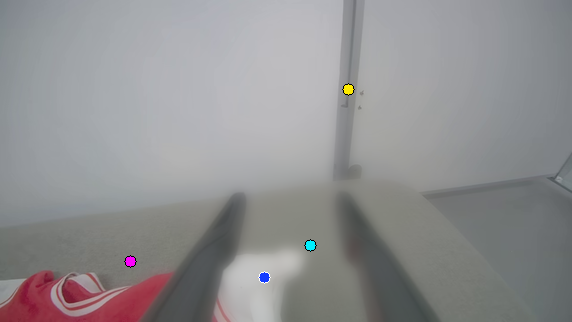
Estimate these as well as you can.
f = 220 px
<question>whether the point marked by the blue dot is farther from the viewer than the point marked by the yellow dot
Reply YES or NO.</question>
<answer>NO.</answer>
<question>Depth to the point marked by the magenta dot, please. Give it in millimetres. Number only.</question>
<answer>310</answer>
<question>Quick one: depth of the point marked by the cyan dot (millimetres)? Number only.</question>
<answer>320</answer>
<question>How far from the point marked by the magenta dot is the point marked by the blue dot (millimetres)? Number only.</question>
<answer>207</answer>
